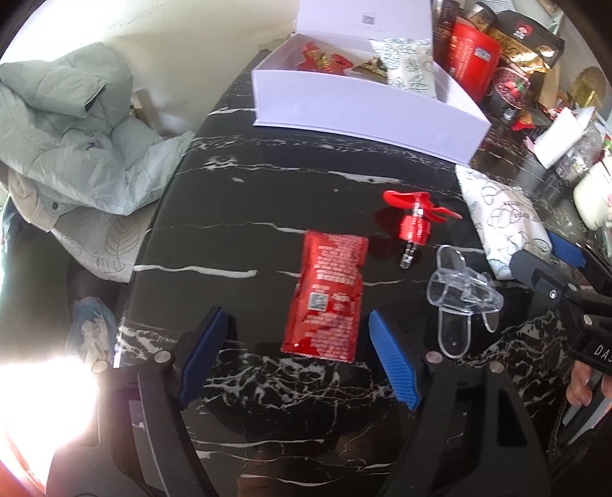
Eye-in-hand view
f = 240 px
Question: Estimate depth: the white box. In cm, please. No need to be exact.
Answer: approximately 16 cm

Question: Estimate depth: the red pump nozzle. In cm, please. No need to be exact.
Answer: approximately 13 cm

Question: Estimate depth: the red sauce packet at (321, 328). In cm, please. No need to be exact.
Answer: approximately 11 cm

Question: the red sauce packet at (321, 328), width
In cm, please. No need to be exact.
Answer: approximately 4 cm

